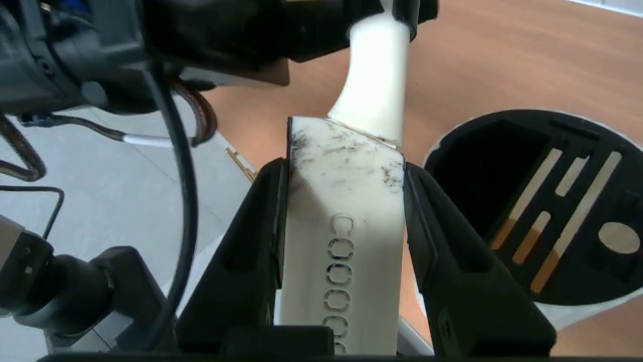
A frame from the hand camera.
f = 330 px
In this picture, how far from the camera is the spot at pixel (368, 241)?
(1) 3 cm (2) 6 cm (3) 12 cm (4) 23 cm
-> (3) 12 cm
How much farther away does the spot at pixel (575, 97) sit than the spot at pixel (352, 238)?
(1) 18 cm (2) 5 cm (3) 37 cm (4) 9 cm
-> (3) 37 cm
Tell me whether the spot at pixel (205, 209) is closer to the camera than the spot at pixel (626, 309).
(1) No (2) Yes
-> (1) No
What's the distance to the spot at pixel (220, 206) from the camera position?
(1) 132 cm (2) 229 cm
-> (1) 132 cm
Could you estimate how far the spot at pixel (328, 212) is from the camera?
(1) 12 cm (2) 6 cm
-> (1) 12 cm
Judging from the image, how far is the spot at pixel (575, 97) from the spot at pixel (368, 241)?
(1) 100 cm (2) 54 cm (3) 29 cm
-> (2) 54 cm
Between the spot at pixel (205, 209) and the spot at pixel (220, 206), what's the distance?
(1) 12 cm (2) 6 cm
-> (2) 6 cm
